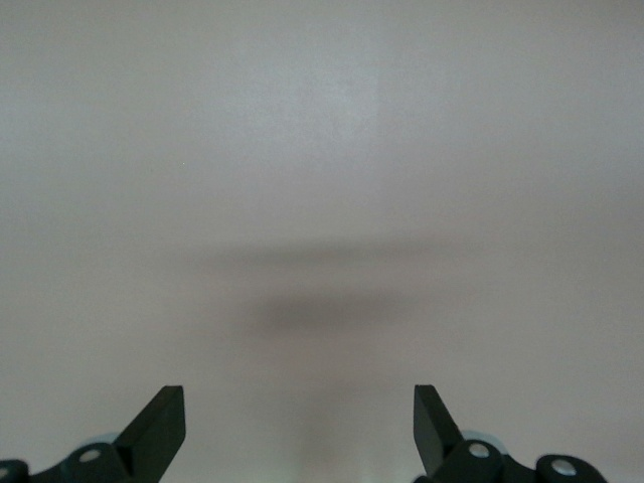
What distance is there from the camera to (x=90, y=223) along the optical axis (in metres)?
0.56

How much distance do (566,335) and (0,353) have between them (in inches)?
34.14

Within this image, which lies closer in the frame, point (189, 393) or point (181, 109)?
point (181, 109)

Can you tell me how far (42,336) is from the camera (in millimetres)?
593

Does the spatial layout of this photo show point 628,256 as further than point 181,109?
Yes

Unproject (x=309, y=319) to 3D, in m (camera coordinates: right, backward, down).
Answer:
(-0.023, -0.583, 0.110)

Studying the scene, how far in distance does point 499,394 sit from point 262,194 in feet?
1.56

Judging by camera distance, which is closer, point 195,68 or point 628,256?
point 195,68

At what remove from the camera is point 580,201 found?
54.3cm

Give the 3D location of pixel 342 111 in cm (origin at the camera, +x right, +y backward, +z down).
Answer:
(2.3, -52.1, -18.0)

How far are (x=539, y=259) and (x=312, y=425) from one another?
1.408 ft

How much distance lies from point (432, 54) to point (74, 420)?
766mm

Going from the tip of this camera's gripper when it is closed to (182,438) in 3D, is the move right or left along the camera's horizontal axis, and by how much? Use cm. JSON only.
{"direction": "left", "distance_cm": 4.7}

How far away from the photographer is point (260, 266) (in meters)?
0.57

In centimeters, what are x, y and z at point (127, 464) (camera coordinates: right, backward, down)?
(-5.7, -11.1, 6.3)

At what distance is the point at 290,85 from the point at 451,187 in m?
0.26

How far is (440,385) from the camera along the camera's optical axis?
0.60 meters

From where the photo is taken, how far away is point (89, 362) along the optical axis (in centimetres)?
60.0

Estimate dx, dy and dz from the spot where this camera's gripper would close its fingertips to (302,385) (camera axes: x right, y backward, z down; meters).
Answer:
(-0.025, -0.441, 0.156)

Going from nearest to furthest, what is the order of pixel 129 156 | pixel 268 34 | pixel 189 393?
1. pixel 268 34
2. pixel 129 156
3. pixel 189 393

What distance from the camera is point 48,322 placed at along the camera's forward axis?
23.14 inches

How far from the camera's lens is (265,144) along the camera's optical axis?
0.53 meters

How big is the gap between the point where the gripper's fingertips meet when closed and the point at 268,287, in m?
0.41

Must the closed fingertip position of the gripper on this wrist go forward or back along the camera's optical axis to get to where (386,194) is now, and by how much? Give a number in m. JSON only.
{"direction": "forward", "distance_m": 0.380}

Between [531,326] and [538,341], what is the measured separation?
0.092ft

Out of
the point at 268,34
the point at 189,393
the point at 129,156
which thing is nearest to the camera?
the point at 268,34

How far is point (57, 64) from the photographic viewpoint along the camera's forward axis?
0.51 m
